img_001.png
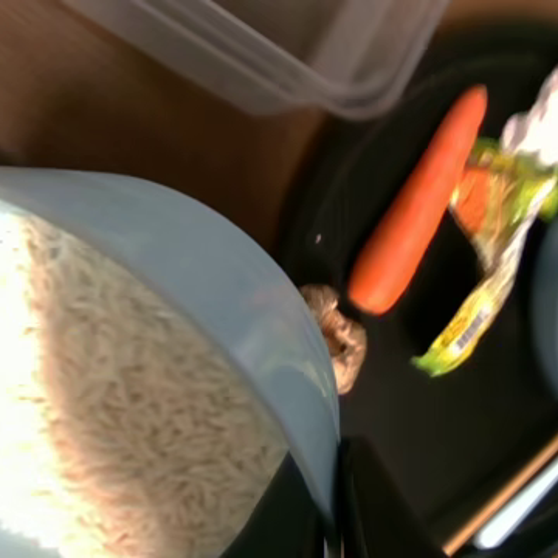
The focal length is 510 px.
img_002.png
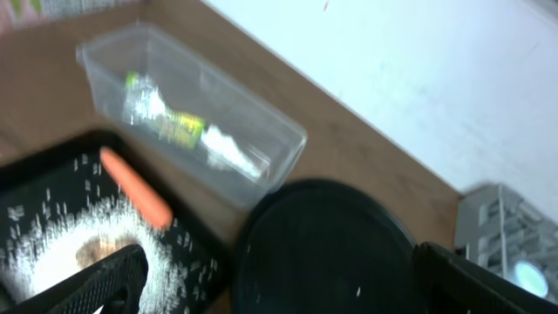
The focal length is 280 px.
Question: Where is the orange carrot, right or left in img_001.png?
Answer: Right

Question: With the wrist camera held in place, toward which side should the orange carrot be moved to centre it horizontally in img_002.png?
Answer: Right

